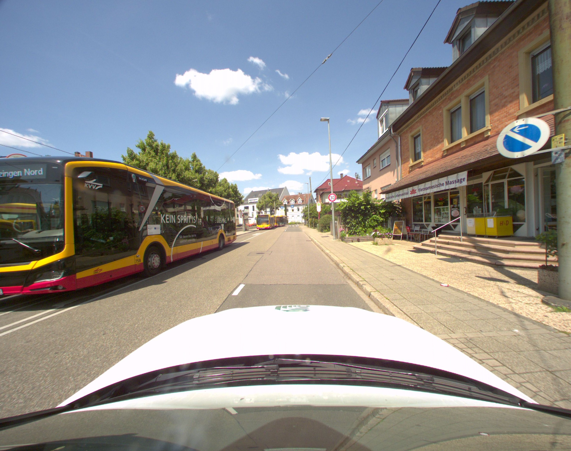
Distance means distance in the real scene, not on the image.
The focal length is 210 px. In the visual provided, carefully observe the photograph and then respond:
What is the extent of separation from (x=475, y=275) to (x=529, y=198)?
13.4 feet

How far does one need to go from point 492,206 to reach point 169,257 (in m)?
11.7

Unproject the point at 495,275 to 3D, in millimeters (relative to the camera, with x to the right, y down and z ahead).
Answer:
(4735, 1168, 4906)

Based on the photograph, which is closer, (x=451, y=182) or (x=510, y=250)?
(x=510, y=250)

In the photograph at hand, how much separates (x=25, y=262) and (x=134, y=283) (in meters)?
2.13

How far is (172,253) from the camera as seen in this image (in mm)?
7570

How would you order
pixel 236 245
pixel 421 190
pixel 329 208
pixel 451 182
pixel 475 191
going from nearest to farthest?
pixel 451 182, pixel 475 191, pixel 421 190, pixel 236 245, pixel 329 208

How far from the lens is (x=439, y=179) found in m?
8.80

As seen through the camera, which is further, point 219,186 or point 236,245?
point 219,186

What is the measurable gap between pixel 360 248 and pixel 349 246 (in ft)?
2.79

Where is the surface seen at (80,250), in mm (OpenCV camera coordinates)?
(-4345, 547, 4444)

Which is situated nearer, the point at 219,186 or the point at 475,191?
the point at 475,191

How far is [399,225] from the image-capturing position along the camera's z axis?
1304 cm

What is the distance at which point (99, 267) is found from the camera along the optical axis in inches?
188

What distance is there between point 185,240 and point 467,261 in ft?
32.1

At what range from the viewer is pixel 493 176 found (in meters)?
7.91

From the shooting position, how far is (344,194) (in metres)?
43.9

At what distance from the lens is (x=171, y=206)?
11.0 meters

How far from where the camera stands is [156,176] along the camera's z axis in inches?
275

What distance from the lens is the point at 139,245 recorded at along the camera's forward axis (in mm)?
6140

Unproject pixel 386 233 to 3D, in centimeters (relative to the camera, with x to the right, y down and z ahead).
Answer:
(528, 52, 1166)

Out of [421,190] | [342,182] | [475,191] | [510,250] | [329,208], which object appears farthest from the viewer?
[342,182]

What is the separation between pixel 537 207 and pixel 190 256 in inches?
485
